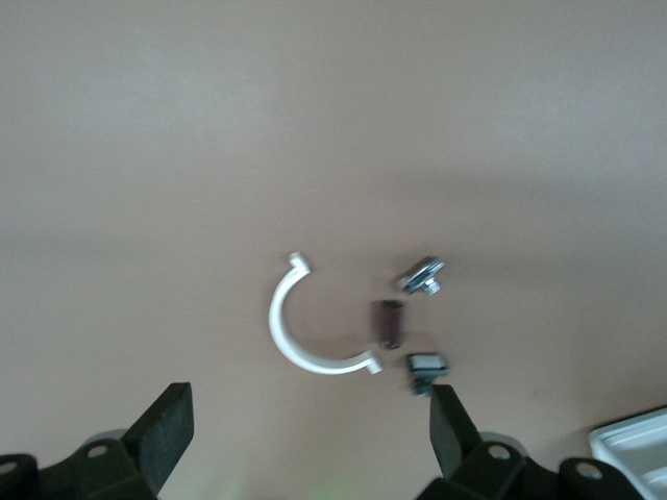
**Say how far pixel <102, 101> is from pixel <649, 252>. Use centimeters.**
71.9 centimeters or so.

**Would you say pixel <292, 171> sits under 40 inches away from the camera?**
Yes.

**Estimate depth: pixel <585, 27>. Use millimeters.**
About 457 millimeters.

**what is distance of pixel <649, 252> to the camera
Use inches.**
Roughly 21.1 inches.

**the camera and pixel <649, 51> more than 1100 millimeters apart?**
No.

